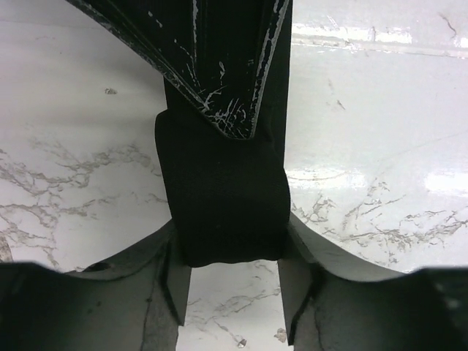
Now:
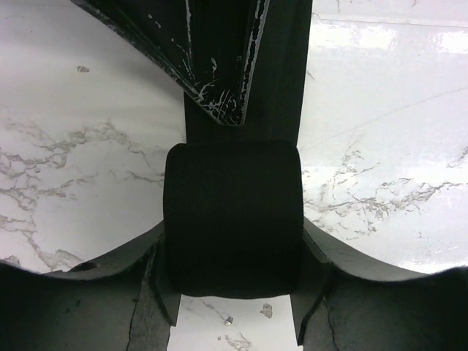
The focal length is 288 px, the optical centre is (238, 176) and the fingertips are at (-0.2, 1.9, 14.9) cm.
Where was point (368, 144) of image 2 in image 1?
[396, 176]
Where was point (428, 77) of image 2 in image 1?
[463, 110]
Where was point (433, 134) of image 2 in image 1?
[464, 168]
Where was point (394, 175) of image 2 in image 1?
[420, 207]
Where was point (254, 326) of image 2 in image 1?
[267, 348]
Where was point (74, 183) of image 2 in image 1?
[95, 203]
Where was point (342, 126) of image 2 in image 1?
[370, 157]
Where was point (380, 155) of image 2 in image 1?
[407, 187]
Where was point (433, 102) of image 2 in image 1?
[466, 136]
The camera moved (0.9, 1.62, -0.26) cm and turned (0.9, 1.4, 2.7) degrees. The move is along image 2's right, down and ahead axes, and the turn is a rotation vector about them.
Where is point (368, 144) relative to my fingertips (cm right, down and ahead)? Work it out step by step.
Same point in image 1: (396, 176)
Lens distortion: small
With the camera's turn undone = (396, 176) rotated by (-0.9, -1.4, -2.7) degrees = (387, 173)
Shift in y = 173 - 144 = 29 px
Pixels from centre = 173 - 176 = -3 px
Depth = (focal length * move down - pixels from centre * move ahead) / shift = (288 * 1.62 - (-3) * (-0.26)) / 29 = (466.56 - 0.78) / 29 = 465.78 / 29 = 16.1 cm
Right of the camera = (x - centre x) * depth / focal length = (368 - 238) * 16.1 / 288 = 7.3 cm
Down from the camera = (y - centre y) * depth / focal length = (144 - 176) * 16.1 / 288 = -1.8 cm
Offset = (right, down, depth) - fingertips = (7.3, -1.8, 16.1) - (-0.2, 1.9, 14.9) = (7.5, -3.7, 1.2) cm
Between the fingers? no
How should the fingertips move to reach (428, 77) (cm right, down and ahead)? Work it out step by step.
Same point in image 1: (463, 110)
Lens distortion: small
With the camera's turn undone = (463, 110) rotated by (-0.9, -1.4, -2.7) degrees = (448, 106)
Shift in y = 106 - 77 = 29 px
Pixels from centre = 106 - 176 = -70 px
Depth = (focal length * move down - pixels from centre * move ahead) / shift = (288 * 1.62 - (-70) * (-0.26)) / 29 = (466.56 - 18.2) / 29 = 448.36 / 29 = 15.5 cm
Right of the camera ~ 10.4 cm
Down from the camera ~ -5.4 cm
Offset = (right, down, depth) - fingertips = (10.4, -5.4, 15.5) - (-0.2, 1.9, 14.9) = (10.6, -7.3, 0.6) cm
Between the fingers? no
